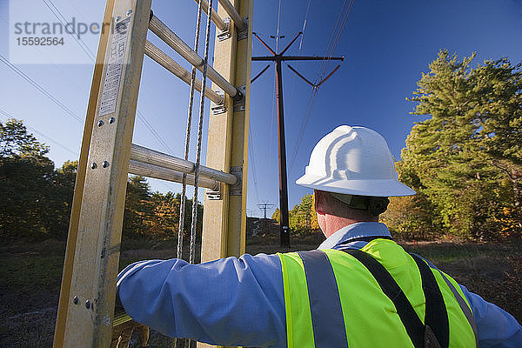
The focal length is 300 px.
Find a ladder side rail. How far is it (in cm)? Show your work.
Location: (229, 149)
Endpoints: (208, 344), (239, 0)
Span in pixels = √((239 - 208)² + (344 - 0)²) = 345 px
Physical span ≈ 114.8 cm
Depth = focal length × physical span / span in pixels = 300 × 114.8 / 345 = 99.8 cm
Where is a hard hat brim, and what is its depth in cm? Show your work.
Location: (356, 186)
Endpoints: (296, 181), (416, 192)
Span in pixels = √((416 - 296)² + (192 - 181)²) = 121 px
Physical span ≈ 32.9 cm
Depth = focal length × physical span / span in pixels = 300 × 32.9 / 121 = 81.6 cm
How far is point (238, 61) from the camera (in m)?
1.073
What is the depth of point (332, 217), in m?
0.820
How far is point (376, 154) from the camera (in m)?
0.875
